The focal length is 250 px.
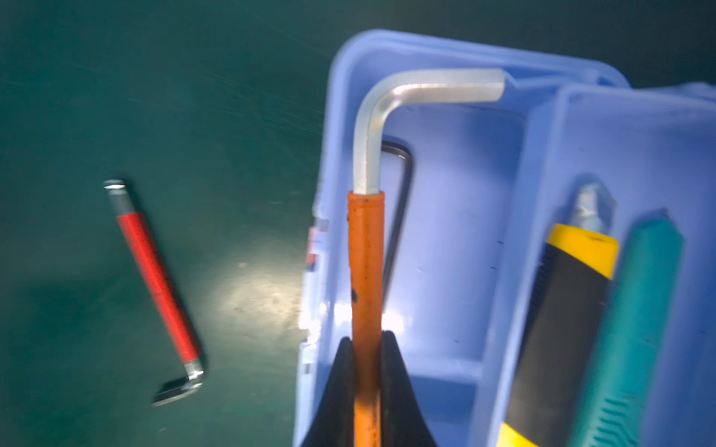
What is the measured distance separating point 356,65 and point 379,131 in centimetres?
7.2

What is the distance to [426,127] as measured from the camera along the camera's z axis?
195 millimetres

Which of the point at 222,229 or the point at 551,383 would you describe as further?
the point at 222,229

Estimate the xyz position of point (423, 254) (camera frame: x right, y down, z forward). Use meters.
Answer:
(0.053, 0.033, 0.207)

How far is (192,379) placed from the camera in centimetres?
22.6

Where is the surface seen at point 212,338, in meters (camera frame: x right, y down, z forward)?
(-0.131, 0.106, 0.221)

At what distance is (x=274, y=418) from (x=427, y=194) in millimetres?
235

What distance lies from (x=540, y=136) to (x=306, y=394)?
0.18m

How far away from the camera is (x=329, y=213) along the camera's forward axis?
5.33 inches

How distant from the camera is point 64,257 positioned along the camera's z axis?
0.21 metres

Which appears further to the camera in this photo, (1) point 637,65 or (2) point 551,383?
(1) point 637,65

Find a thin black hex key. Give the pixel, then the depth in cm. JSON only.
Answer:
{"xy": [403, 185], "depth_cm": 19.8}

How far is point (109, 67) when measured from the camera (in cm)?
19.4

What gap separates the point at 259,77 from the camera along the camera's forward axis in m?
0.19

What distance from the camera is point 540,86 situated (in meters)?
0.12

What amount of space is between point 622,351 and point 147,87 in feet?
1.13

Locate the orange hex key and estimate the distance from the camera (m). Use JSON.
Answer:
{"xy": [366, 271], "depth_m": 0.077}

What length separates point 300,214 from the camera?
20.6 cm

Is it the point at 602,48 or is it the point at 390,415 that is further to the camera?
the point at 602,48
